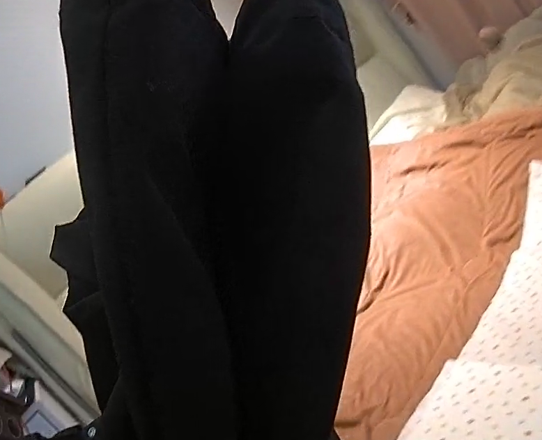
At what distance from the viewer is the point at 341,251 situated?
0.230ft

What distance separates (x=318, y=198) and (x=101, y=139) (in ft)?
0.113

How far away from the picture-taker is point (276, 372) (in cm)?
6.6

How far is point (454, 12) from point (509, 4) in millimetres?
233

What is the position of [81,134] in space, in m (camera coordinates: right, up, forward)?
(-0.029, 0.015, 0.064)

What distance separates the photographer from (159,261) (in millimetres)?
60

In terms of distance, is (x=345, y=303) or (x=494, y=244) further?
(x=494, y=244)

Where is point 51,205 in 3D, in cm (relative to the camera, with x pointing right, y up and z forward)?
(-51.6, 5.6, 96.2)

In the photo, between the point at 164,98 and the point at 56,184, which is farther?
the point at 56,184

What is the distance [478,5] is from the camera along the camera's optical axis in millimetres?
1408

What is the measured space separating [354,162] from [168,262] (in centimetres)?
3.5

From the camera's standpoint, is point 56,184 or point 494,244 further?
point 56,184

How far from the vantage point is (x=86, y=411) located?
2.589 feet

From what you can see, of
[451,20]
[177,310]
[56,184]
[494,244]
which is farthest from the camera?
[451,20]

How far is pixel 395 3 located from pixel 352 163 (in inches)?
73.98

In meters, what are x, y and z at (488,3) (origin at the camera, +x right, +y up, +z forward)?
(0.807, 0.865, 1.374)

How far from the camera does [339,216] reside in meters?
0.071

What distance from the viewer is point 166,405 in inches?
2.24

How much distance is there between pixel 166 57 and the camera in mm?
67

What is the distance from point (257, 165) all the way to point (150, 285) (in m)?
0.027

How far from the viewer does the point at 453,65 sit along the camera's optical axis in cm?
162.5

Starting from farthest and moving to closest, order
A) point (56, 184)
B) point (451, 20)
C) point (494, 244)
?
point (451, 20) → point (56, 184) → point (494, 244)
